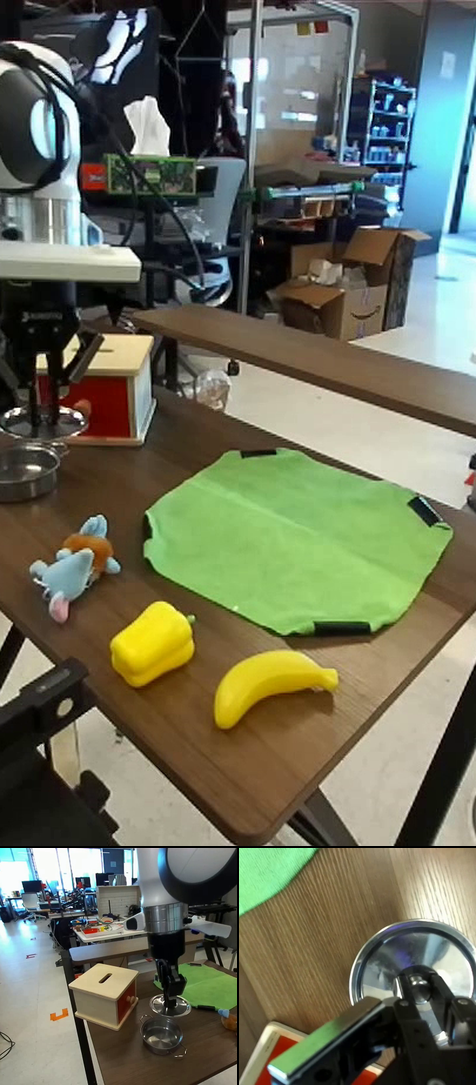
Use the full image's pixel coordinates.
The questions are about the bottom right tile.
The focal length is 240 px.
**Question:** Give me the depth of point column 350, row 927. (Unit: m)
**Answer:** 0.252 m

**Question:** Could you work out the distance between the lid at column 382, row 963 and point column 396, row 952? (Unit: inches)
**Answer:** 0.5 in

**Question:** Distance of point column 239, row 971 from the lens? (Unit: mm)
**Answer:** 265 mm

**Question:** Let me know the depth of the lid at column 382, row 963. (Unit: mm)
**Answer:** 174 mm

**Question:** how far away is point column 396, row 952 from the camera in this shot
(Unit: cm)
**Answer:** 17.2 cm

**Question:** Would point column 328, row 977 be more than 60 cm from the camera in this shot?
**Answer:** no

